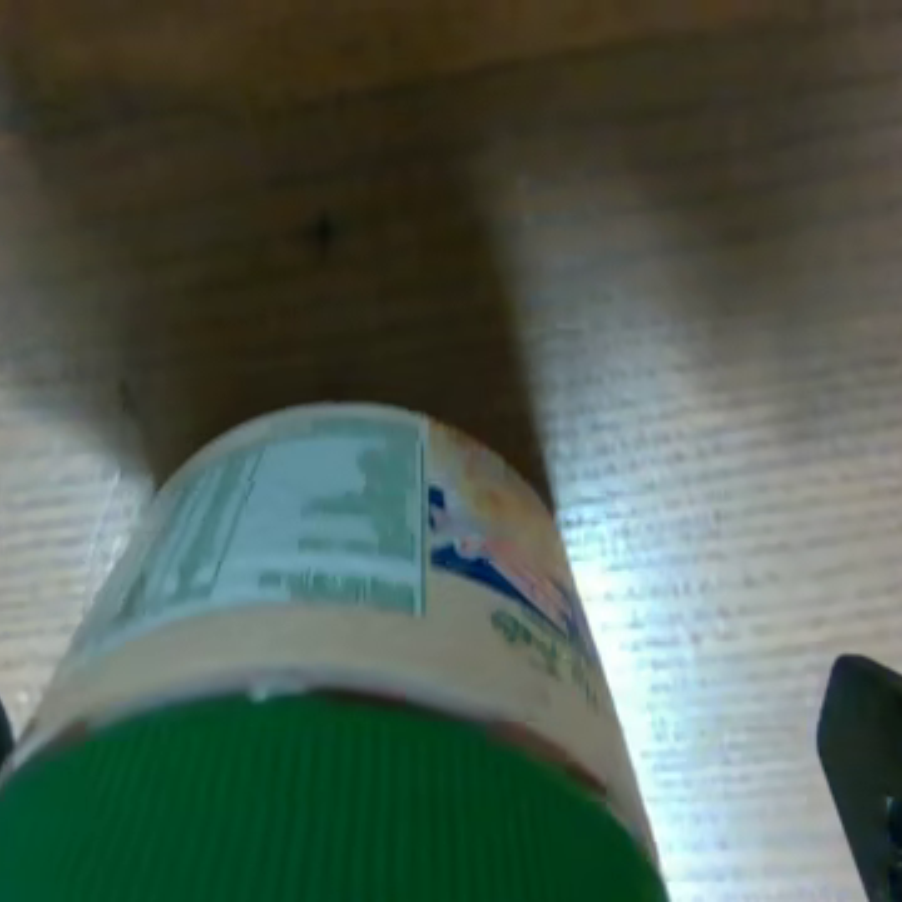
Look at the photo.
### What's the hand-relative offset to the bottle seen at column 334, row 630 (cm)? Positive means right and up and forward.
[-0.5, +2.7, -1.4]

